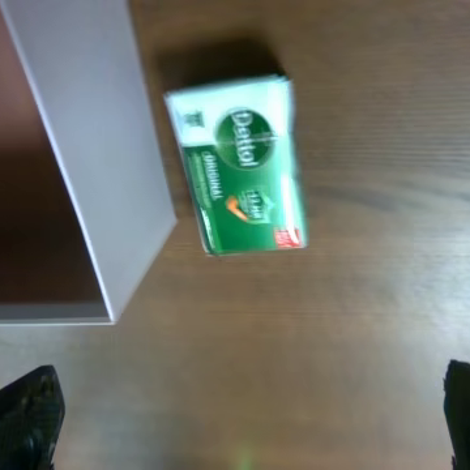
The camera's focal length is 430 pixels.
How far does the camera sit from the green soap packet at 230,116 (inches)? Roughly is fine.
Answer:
7
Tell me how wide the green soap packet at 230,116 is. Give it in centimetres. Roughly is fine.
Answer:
5
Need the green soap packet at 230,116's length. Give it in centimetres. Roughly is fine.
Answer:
8
